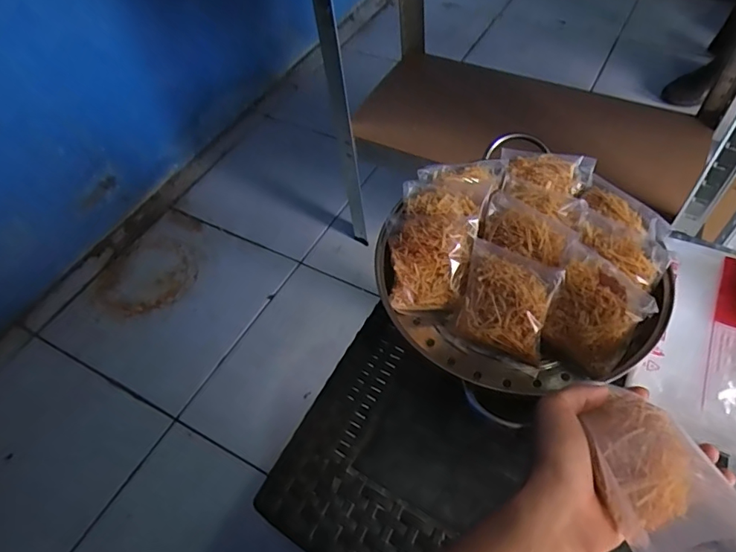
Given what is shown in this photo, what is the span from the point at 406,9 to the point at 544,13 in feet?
3.107

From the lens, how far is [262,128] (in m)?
1.339

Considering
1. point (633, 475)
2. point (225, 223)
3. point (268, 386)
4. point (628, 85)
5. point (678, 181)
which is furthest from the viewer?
point (628, 85)

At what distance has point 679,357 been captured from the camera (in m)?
0.424

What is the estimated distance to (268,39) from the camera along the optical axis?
1455mm

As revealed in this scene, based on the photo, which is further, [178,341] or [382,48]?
[382,48]

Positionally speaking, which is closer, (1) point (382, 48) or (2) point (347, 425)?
(2) point (347, 425)

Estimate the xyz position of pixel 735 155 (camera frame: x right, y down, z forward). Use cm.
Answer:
(43.2, -14.2, 55.3)

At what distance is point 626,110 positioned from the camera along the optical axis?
0.843 metres

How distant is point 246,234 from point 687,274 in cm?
96.1

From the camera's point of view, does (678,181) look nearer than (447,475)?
No

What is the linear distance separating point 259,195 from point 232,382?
523 mm

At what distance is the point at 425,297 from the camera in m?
0.468

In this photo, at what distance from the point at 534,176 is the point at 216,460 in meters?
0.720

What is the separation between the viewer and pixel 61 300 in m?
1.087

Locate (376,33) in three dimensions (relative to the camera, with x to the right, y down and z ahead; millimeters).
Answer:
(32, -816, 1667)

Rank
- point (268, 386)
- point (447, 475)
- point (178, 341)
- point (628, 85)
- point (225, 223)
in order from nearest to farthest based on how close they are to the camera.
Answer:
point (447, 475) → point (268, 386) → point (178, 341) → point (225, 223) → point (628, 85)

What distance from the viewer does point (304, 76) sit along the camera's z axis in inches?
57.80

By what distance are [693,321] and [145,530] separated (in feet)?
2.793

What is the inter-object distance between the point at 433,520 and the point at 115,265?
96.2 cm

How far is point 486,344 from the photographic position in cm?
44.9

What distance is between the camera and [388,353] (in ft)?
1.534

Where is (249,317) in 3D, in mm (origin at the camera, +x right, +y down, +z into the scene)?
(-246, 87, 1053)
